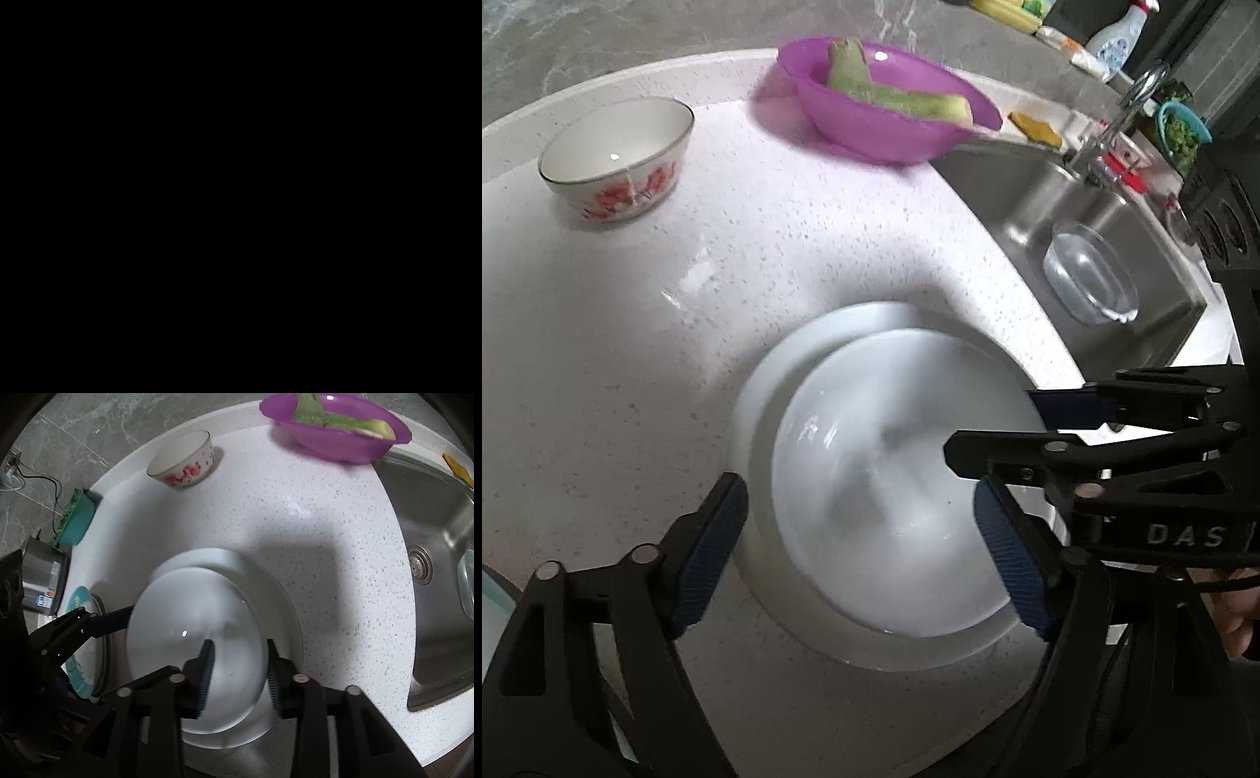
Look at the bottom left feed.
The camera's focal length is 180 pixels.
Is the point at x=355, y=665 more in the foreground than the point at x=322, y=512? yes
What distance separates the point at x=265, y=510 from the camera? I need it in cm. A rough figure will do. 19
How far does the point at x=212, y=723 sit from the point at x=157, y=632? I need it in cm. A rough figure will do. 9
